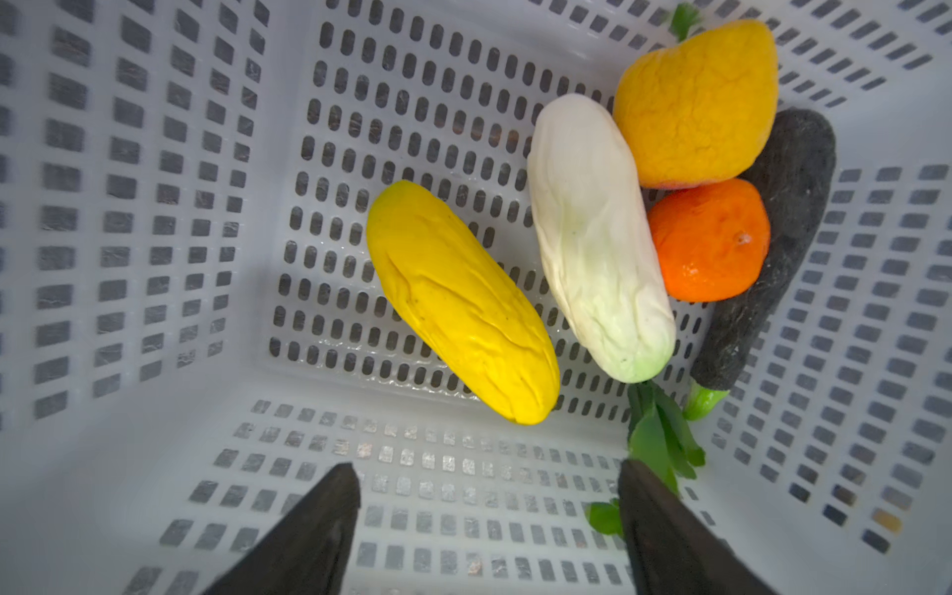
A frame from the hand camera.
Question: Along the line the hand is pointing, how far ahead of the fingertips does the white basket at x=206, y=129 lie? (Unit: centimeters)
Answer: 8.4

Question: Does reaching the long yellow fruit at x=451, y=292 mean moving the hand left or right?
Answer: left

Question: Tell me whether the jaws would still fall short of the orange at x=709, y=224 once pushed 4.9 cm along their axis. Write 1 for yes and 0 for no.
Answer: 1

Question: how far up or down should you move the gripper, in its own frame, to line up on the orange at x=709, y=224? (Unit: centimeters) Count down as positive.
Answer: -4.6

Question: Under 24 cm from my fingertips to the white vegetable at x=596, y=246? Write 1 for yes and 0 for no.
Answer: 1

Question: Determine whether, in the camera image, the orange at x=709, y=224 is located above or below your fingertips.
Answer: above

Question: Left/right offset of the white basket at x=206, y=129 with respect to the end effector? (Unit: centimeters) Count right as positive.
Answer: -10.6

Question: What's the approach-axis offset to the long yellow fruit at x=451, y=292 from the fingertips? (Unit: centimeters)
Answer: 6.1

